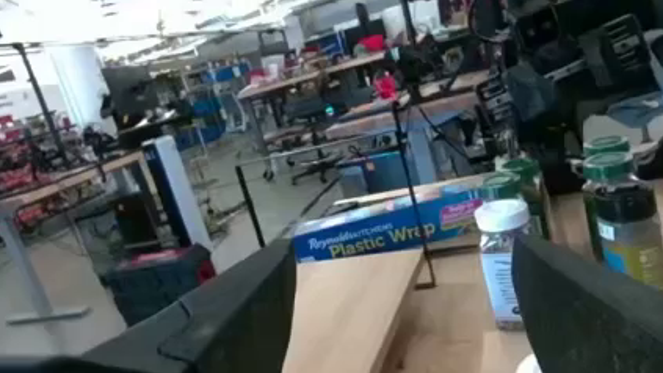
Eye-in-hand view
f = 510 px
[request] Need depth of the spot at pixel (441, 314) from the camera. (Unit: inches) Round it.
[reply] Roughly 20 in
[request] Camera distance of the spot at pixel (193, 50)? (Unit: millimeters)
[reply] Roughly 4893 mm
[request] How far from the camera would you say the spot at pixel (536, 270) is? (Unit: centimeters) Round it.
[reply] Roughly 9 cm
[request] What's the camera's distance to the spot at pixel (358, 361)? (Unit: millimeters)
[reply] Roughly 391 mm
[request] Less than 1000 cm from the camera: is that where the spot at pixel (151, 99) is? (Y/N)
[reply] Y
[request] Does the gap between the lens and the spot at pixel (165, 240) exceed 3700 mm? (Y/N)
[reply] N
